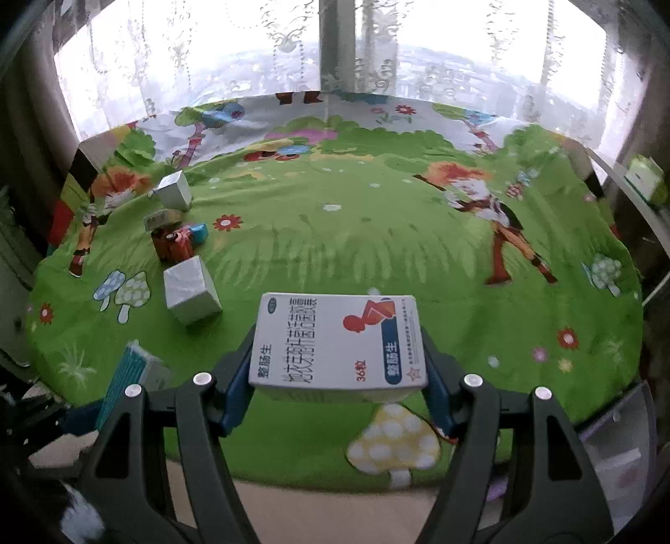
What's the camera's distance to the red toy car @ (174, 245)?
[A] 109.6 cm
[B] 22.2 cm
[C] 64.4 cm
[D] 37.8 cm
[B]
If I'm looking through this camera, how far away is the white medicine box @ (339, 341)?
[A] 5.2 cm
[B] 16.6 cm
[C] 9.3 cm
[C]
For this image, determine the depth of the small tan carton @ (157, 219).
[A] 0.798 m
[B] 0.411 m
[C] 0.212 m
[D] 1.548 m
[C]
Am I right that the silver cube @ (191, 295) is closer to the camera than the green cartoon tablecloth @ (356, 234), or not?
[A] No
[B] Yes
[B]
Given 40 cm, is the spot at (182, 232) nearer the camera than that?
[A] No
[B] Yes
[B]
